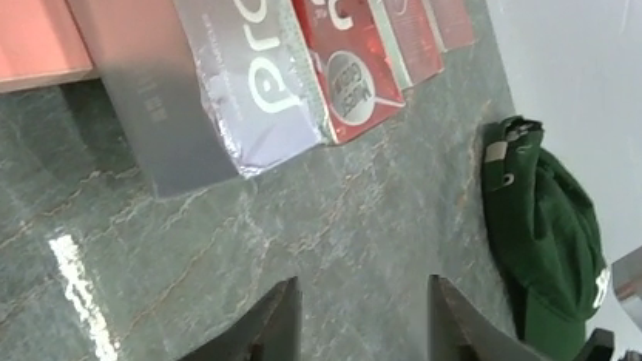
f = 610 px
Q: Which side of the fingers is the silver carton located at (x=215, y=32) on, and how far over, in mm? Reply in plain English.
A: The lateral shift required before the jaws line up with the silver carton located at (x=215, y=32) is 40mm left.
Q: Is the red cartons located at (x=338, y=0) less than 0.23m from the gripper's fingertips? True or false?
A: True
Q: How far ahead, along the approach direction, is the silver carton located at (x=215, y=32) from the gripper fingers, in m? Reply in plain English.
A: The approach depth from the fingertips to the silver carton located at (x=215, y=32) is about 0.063m.
